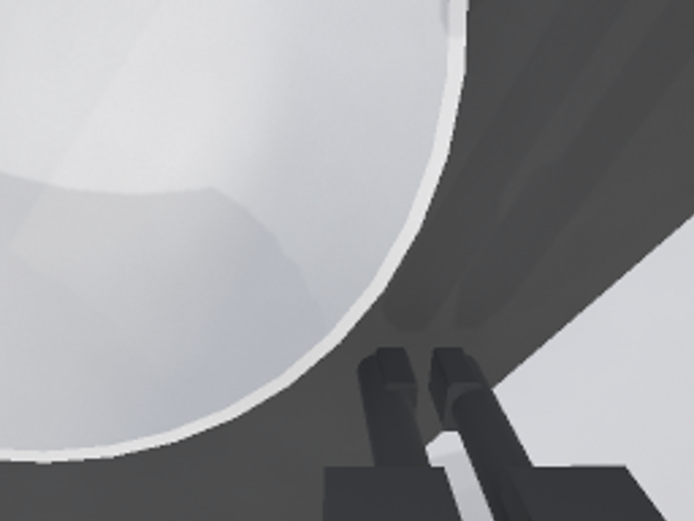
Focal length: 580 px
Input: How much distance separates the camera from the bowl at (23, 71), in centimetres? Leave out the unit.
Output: 11.7
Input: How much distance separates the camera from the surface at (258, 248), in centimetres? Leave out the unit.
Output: 12.9
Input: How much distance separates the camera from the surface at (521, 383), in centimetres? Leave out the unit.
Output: 16.8
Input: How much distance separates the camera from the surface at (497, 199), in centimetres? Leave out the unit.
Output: 14.5
